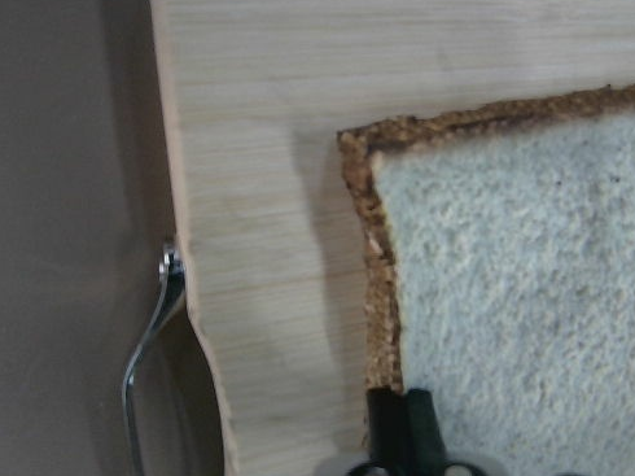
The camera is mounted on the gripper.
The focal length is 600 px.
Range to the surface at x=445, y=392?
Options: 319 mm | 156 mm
156 mm
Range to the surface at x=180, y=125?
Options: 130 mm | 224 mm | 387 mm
130 mm
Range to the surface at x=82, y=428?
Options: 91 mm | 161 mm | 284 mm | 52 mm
161 mm
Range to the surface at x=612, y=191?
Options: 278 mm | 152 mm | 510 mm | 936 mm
152 mm
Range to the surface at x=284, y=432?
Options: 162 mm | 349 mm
162 mm
